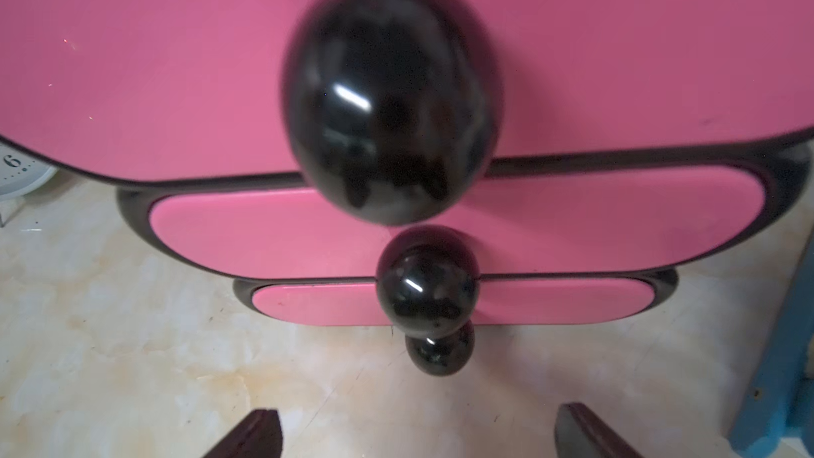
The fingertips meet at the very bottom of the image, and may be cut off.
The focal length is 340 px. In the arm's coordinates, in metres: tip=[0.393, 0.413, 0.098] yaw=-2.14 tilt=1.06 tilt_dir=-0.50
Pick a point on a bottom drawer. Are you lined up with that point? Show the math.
Bottom drawer: pixel (531, 299)
Spot straight below the gripper: (434, 453)
Offset right in the picture ≈ 0.046 m
Offset up in the picture ≈ 0.047 m
Picture right, in the arm's axes = (cos(yaw), sin(yaw)) = (cos(-2.14), sin(-2.14)) = (-0.539, -0.842)
Picture up, in the arm's axes = (-sin(yaw), cos(yaw)) = (0.842, -0.539)
Move = offset right × picture right + offset up × picture up = 0.046 × (-0.539, -0.842) + 0.047 × (0.842, -0.539) = (0.015, -0.064) m
New position = tip + move = (0.393, 0.413) + (0.015, -0.064) = (0.408, 0.349) m
Length of the move = √(0.015² + (-0.064)²) = 0.066 m
Lined up (within 0.02 m)? 0.066 ≥ 0.02, so no
